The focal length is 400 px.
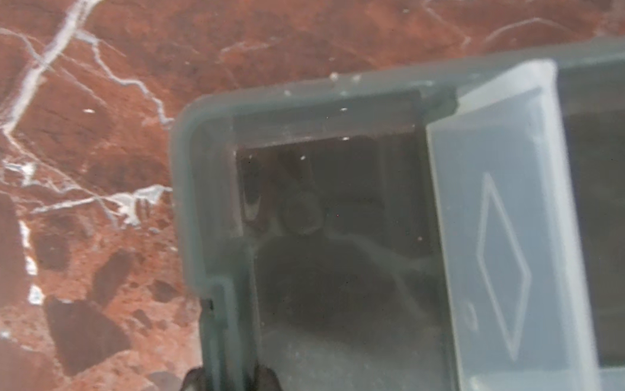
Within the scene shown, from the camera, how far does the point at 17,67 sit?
121 millimetres

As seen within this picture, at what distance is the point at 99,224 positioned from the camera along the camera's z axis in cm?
12.6

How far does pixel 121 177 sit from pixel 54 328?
54mm

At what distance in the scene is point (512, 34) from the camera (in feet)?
0.438

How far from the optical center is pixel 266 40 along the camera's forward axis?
0.419 feet

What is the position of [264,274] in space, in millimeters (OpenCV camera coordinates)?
(-16, 23, 128)

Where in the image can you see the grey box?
(194, 183)

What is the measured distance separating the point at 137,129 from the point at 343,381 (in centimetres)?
10.0

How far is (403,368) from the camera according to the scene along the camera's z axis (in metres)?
0.135

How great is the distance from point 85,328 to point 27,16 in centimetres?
10.5

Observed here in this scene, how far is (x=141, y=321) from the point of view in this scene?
12.8 cm

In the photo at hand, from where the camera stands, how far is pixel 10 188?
0.123 m

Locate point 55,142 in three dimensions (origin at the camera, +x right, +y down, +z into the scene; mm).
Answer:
(-89, -17, 124)

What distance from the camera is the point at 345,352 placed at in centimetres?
13.4

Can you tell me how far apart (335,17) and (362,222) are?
6.1cm
